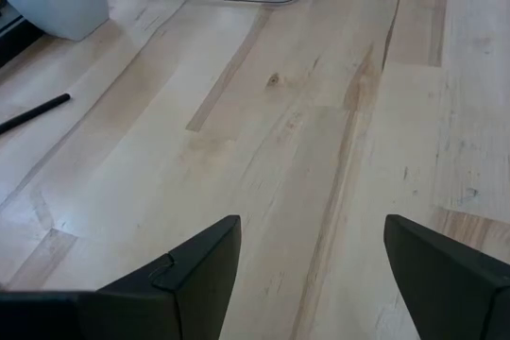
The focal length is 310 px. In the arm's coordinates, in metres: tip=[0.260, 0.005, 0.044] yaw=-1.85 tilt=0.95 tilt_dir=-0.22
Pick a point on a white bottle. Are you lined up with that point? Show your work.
White bottle: at (69, 18)
Spot straight below the gripper: (316, 275)
Gap right in the picture ≈ -0.232 m
Gap up in the picture ≈ 0.253 m
Picture right, in the arm's axes = (cos(yaw), sin(yaw)) = (cos(-1.85), sin(-1.85)) = (-0.276, -0.961)
Picture up, in the arm's axes = (-sin(yaw), cos(yaw)) = (0.961, -0.276)
Move = gap right × picture right + gap up × picture up = -0.232 × (-0.276, -0.961) + 0.253 × (0.961, -0.276) = (0.307, 0.153) m
New position = tip + move = (0.260, 0.005) + (0.307, 0.153) = (0.567, 0.158) m
Distance to move = √(0.307² + 0.153²) = 0.343 m
Lined up (within 0.02 m)? 0.343 ≥ 0.02, so no
